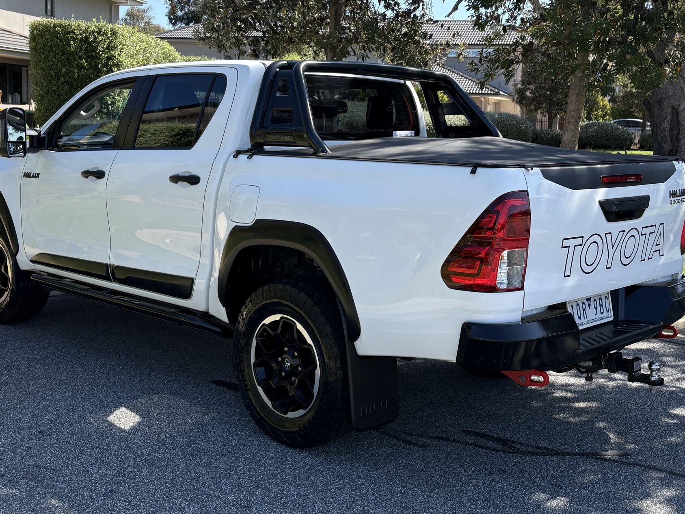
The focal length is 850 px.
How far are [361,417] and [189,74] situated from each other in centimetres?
242

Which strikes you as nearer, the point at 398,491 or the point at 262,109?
the point at 398,491

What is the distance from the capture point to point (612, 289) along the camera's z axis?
4.16 m

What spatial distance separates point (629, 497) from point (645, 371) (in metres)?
0.72

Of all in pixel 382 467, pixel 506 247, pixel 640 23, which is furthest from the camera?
pixel 640 23

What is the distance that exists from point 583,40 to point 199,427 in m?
6.16

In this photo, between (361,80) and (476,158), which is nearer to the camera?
(476,158)

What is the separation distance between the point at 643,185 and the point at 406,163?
1302 mm

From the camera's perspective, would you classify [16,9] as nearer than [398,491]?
No

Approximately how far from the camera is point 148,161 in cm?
509

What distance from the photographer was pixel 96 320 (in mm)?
6850

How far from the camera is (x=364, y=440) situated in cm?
457

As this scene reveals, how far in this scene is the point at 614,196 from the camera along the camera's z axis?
158 inches

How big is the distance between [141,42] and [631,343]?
1709cm

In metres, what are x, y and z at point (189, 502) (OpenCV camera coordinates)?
(-0.67, 1.07, 3.78)

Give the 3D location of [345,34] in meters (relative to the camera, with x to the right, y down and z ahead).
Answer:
(0.04, -3.02, 11.32)

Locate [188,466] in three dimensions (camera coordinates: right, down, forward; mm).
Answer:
(-742, 1002, 4149)

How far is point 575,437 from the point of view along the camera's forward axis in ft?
15.2

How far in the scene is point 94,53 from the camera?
710 inches

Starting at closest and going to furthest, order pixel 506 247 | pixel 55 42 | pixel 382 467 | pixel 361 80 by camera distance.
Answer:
pixel 506 247
pixel 382 467
pixel 361 80
pixel 55 42

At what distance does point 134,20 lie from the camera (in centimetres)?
6987

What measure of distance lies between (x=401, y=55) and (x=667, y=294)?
7.72 meters

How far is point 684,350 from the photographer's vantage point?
633cm
